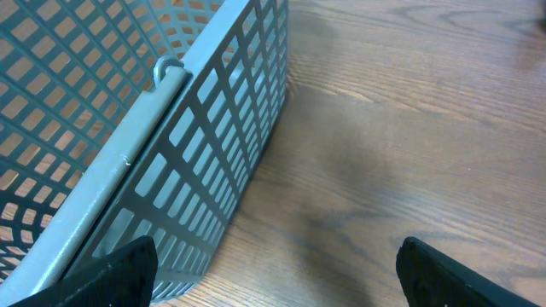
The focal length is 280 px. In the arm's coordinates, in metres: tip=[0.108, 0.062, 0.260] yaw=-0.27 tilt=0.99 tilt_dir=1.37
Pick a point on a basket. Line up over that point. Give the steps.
Basket: at (135, 152)
Spot straight below the gripper: (297, 298)
Gap right in the picture ≈ -0.060 m
Gap up in the picture ≈ 0.041 m
Picture right, in the arm's axes = (cos(yaw), sin(yaw)) = (cos(-0.27), sin(-0.27)) = (0.964, -0.267)
Picture up, in the arm's axes = (-sin(yaw), cos(yaw)) = (0.267, 0.964)
Move = gap right × picture right + gap up × picture up = -0.060 × (0.964, -0.267) + 0.041 × (0.267, 0.964) = (-0.047, 0.056) m
Target = tip + move = (0.108, 0.062) + (-0.047, 0.056) = (0.061, 0.118) m
Distance to move = √((-0.047)² + 0.056²) = 0.073 m
Already lined up (within 0.02 m)? 0.073 ≥ 0.02, so no
